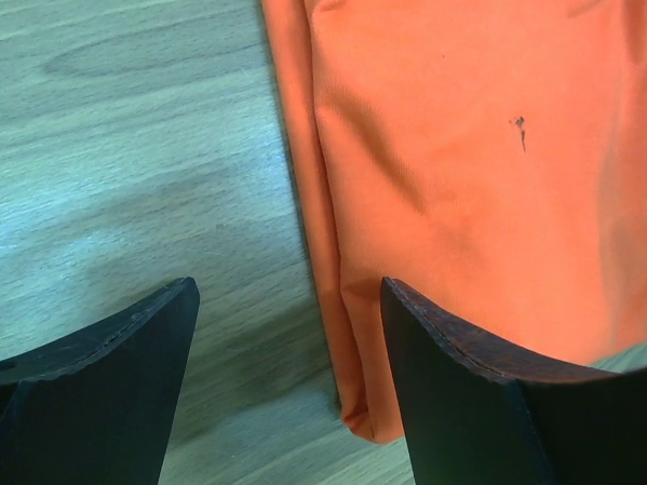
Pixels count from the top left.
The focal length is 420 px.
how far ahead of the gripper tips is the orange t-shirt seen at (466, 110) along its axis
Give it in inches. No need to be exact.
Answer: 3
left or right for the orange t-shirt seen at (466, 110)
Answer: right
